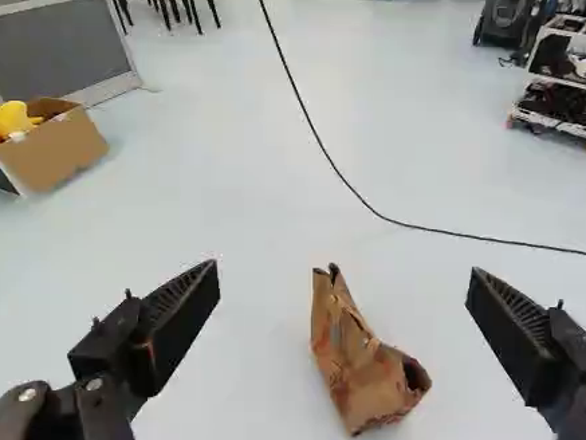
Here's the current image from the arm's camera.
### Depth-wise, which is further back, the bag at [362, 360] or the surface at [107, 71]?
the surface at [107, 71]

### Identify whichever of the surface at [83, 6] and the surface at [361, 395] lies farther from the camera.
the surface at [83, 6]

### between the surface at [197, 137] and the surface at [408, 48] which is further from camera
the surface at [408, 48]

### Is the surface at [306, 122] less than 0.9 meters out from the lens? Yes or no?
no

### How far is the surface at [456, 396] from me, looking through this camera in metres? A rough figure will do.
0.9 meters

